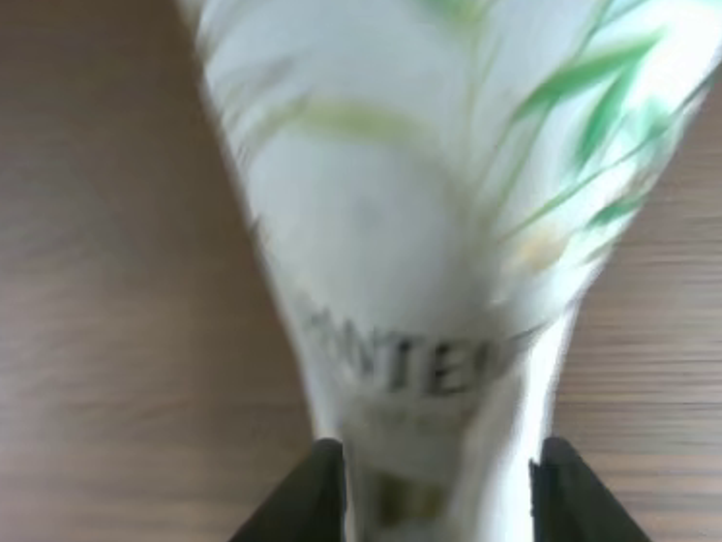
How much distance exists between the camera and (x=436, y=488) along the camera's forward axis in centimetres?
9.6

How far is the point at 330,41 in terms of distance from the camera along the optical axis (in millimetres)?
79

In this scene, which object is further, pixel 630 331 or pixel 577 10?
pixel 630 331

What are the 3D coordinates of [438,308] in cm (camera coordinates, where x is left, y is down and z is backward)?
(-1.1, 0.5, -9.1)

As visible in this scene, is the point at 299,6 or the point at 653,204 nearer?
the point at 299,6

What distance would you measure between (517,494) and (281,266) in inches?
2.09

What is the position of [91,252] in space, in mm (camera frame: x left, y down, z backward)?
(47, -3, -117)

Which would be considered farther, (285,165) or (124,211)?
(124,211)

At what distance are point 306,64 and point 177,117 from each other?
0.098 ft

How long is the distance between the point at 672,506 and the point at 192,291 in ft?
0.365

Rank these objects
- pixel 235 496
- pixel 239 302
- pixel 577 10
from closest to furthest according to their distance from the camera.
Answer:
pixel 577 10 < pixel 239 302 < pixel 235 496

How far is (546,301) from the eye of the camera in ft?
0.325

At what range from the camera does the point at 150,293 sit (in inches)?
4.73

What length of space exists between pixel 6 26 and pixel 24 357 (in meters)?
0.065

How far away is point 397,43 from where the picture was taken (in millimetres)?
77

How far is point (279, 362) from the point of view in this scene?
4.93 inches

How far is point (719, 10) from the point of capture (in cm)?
7.7

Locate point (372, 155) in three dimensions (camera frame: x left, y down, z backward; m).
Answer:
(-0.002, -0.015, -0.084)

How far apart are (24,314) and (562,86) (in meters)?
0.106

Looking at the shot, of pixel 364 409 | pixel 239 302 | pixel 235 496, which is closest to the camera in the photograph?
pixel 364 409

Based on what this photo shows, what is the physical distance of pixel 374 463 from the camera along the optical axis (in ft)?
0.315

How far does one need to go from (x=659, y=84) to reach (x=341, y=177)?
0.046 metres

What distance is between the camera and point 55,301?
12.4cm
